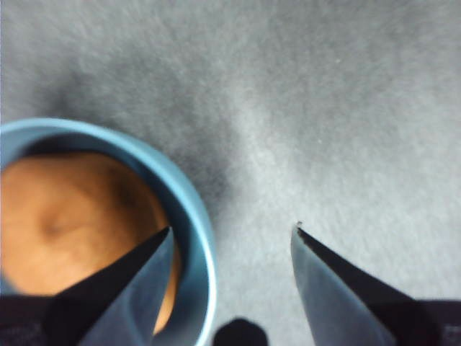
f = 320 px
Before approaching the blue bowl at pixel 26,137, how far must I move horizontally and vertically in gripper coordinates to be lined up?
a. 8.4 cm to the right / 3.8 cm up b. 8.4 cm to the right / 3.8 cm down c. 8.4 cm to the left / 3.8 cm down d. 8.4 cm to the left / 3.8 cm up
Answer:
d
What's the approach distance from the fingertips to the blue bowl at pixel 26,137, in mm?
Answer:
11 mm.
